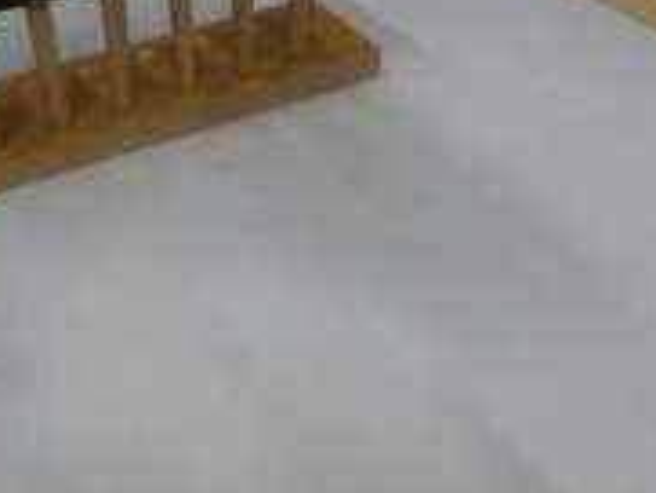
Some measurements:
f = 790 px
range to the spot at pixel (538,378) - 27 cm
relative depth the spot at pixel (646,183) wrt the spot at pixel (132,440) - 11 cm
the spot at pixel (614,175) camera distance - 36 cm
